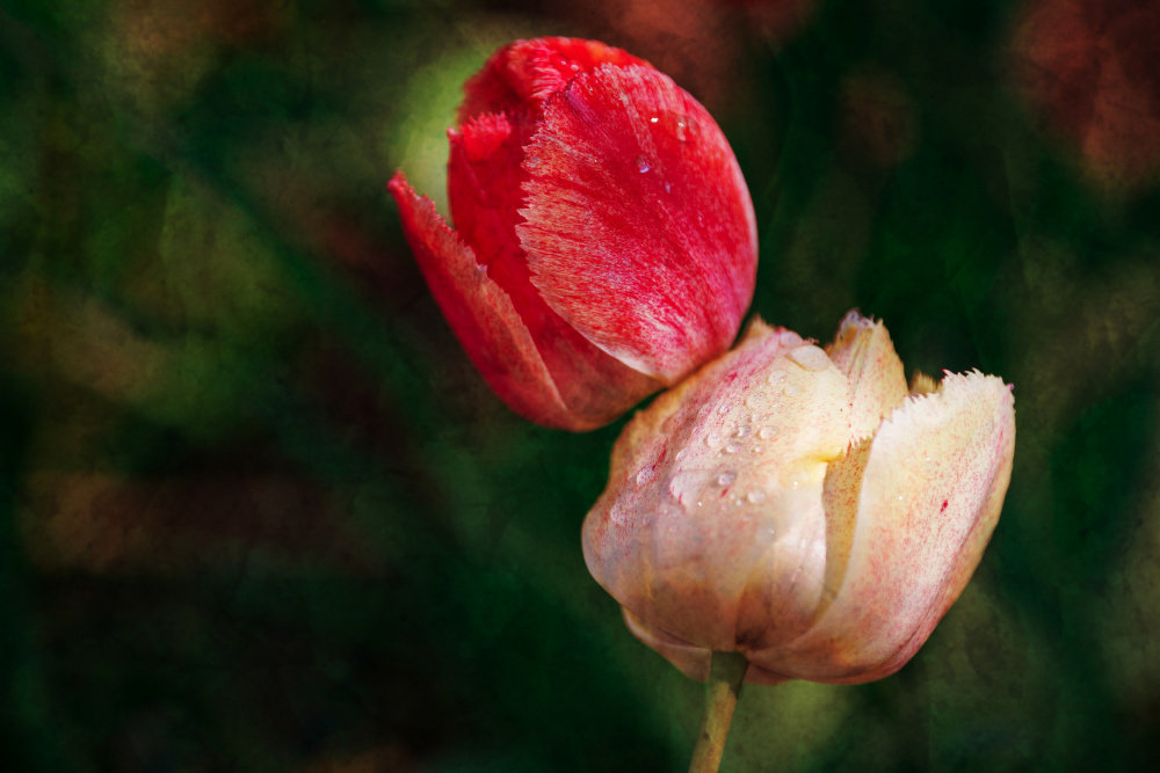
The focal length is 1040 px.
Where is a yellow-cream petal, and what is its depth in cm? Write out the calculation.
Location: (725, 497)
Edges: (667, 632), (795, 335)
Apparent size = √((795 - 667)² + (632 - 335)²) = 323 px
True size ≈ 4.5 cm
Depth = focal length × true size / apparent size = 1040 × 4.5 / 323 = 14.5 cm
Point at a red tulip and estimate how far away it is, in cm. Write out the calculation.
Location: (586, 233)
Edges: (558, 38), (610, 417)
Apparent size = √((610 - 558)² + (417 - 38)²) = 383 px
True size ≈ 5.8 cm
Depth = focal length × true size / apparent size = 1040 × 5.8 / 383 = 15.7 cm
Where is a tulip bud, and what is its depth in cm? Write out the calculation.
Location: (803, 507)
Edges: (594, 576), (1012, 434)
Apparent size = √((1012 - 594)² + (576 - 434)²) = 441 px
True size ≈ 6.1 cm
Depth = focal length × true size / apparent size = 1040 × 6.1 / 441 = 14.4 cm
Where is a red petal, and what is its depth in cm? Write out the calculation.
Location: (639, 221)
Edges: (595, 71), (683, 374)
Apparent size = √((683 - 595)² + (374 - 71)²) = 316 px
True size ≈ 4.7 cm
Depth = focal length × true size / apparent size = 1040 × 4.7 / 316 = 15.5 cm
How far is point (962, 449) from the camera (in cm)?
14.3
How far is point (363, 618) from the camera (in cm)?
21.8
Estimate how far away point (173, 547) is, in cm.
21.6
